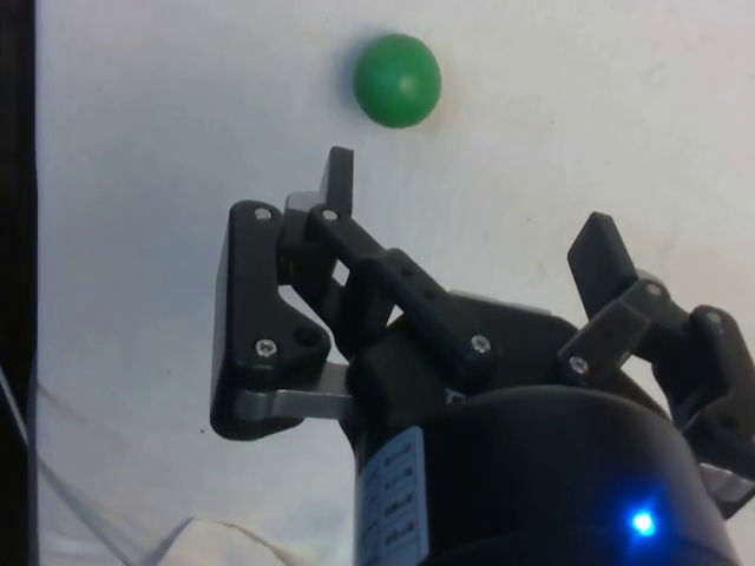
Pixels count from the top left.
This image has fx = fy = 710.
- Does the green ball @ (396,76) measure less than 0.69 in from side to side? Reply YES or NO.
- NO.
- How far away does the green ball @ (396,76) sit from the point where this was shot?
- That's 33.6 cm.
